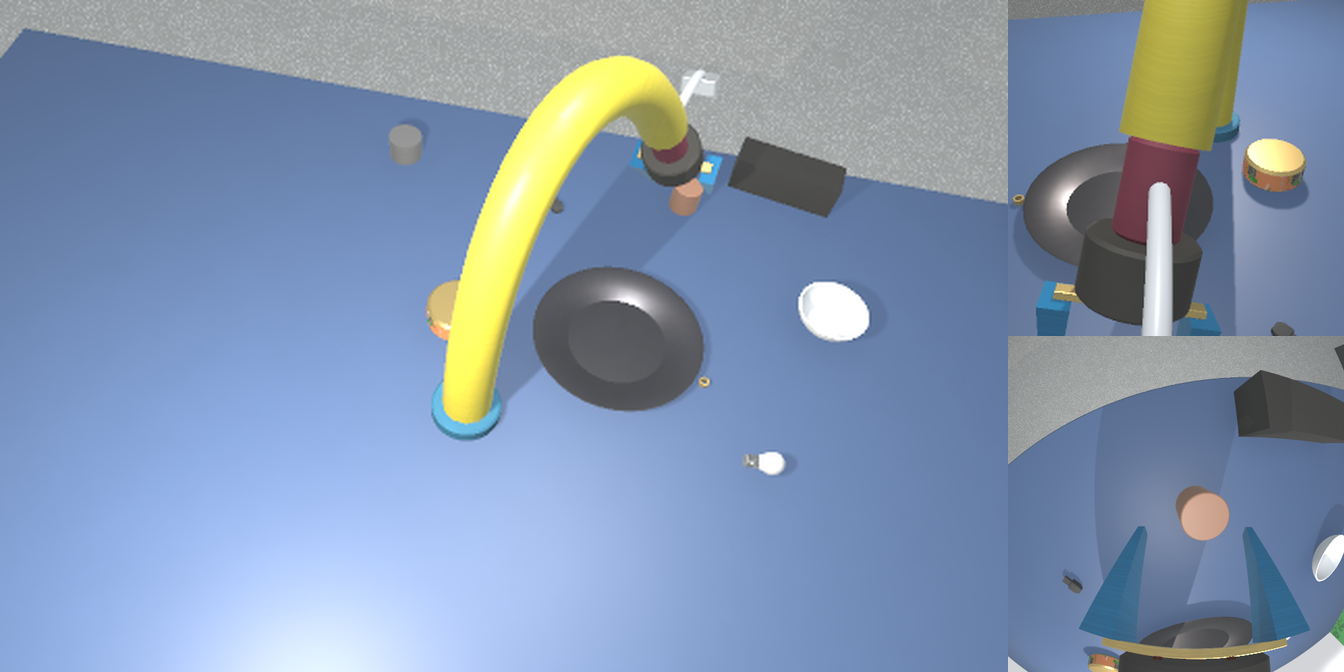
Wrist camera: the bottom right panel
Q1. How far to go forward till I'm level with the cylinder at (1202,513)? Answer in mm. Tell me briefly.
A1. The cylinder at (1202,513) is 13 millimeters ahead.

Q2. How far do I need to slide sideways to line up with the block? Answer in mm. Tell me briefly.
A2. Around 87 millimeters to the right.

Q3. the bowl at (1329,557) less than 500 millimeters from the end effector fingertips
A3. Yes.

Q4. What is the depth gap between the gripper fingertips and the block, along the approach direction only? Answer in mm. Tell me briefly.
A4. Around 61 millimeters to go.

